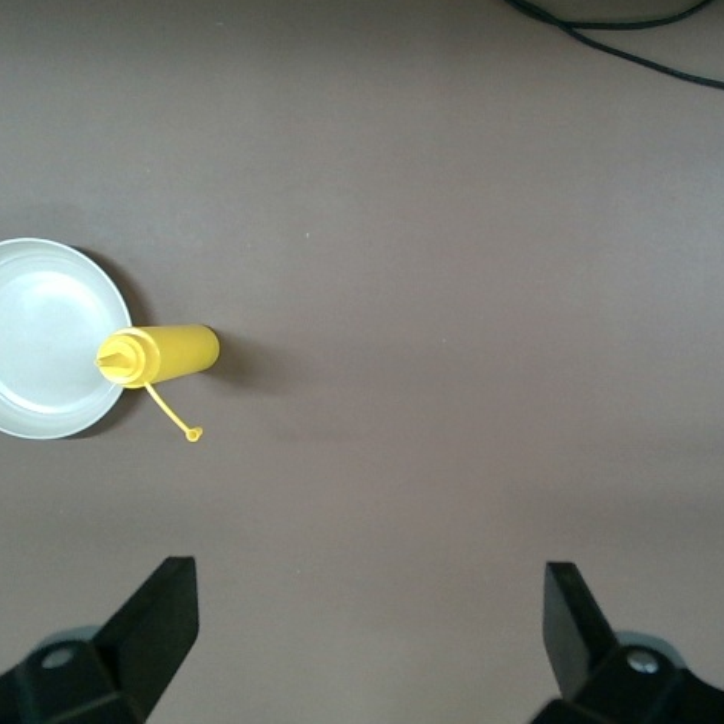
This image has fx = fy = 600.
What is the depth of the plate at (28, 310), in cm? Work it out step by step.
Actual size ≈ 19.7 cm
Edge pixels: (19, 435), (42, 240)
Size in the image = √((42 − 19)² + (435 − 240)²) = 196 px
Depth = focal length × actual size / size in the image = 600 × 19.7 / 196 = 60.3 cm
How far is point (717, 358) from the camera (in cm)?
58.1
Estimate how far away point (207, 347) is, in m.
0.566
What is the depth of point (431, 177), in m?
0.575
